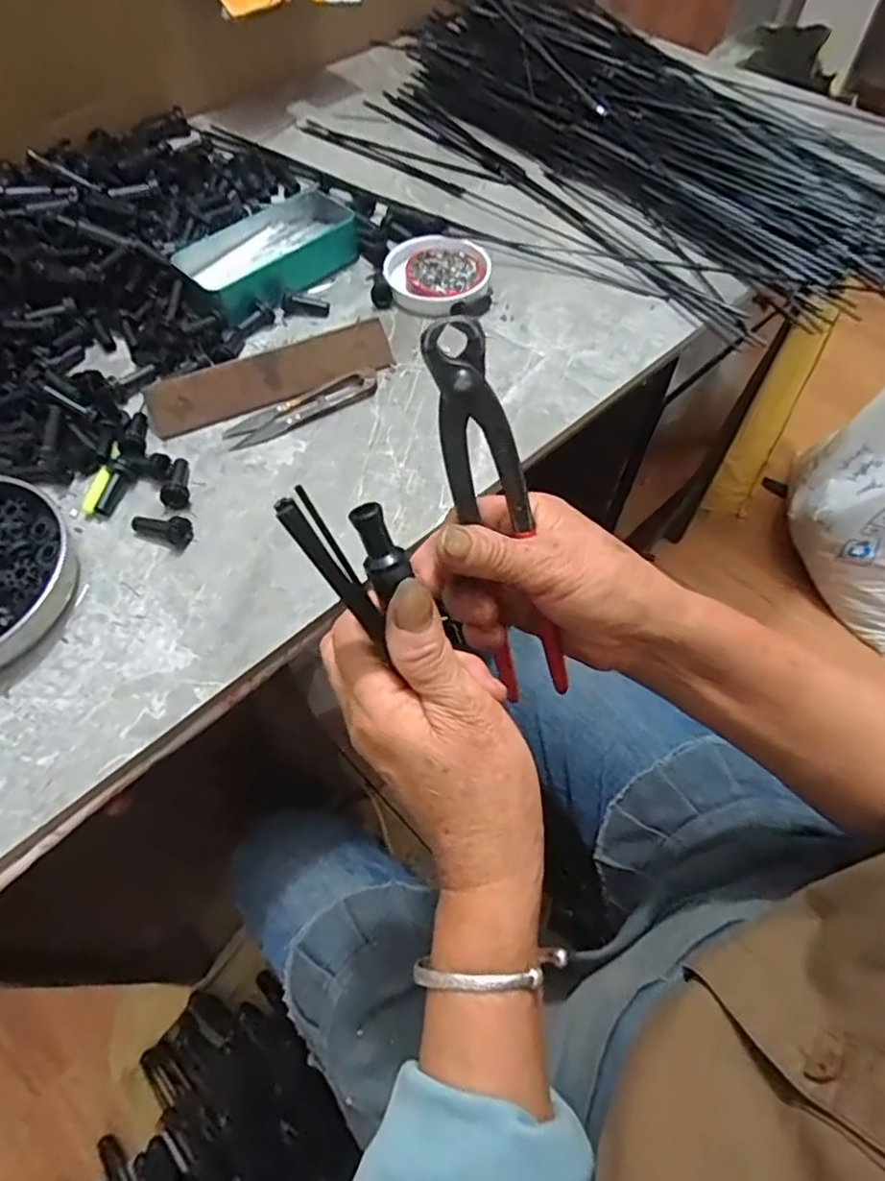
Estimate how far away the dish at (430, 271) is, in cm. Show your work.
Edge pixels: (382, 273), (492, 273)
Actual size ≈ 9.2 cm
Size in the image = 492 - 382 = 110 px
Focal length ≈ 640 px
Distance = focal length × actual size / size in the image = 640 × 9.2 / 110 = 53.5 cm
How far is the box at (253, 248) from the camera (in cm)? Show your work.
Edge pixels: (199, 289), (354, 212)
Actual size ≈ 14.7 cm
Size in the image = √((354 - 199)² + (289 - 212)²) = 173 px
Distance = focal length × actual size / size in the image = 640 × 14.7 / 173 = 54.4 cm
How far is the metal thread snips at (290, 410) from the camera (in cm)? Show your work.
Edge pixels: (223, 439), (376, 377)
Actual size ≈ 12.1 cm
Size in the image = √((376 - 223)² + (439 - 377)²) = 165 px
Distance = focal length × actual size / size in the image = 640 × 12.1 / 165 = 46.9 cm
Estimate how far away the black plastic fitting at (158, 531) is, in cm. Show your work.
Edge pixels: (133, 518), (193, 538)
Actual size ≈ 4.0 cm
Size in the image = √((193 - 133)² + (538 - 518)²) = 63 px
Distance = focal length × actual size / size in the image = 640 × 4.0 / 63 = 40.6 cm
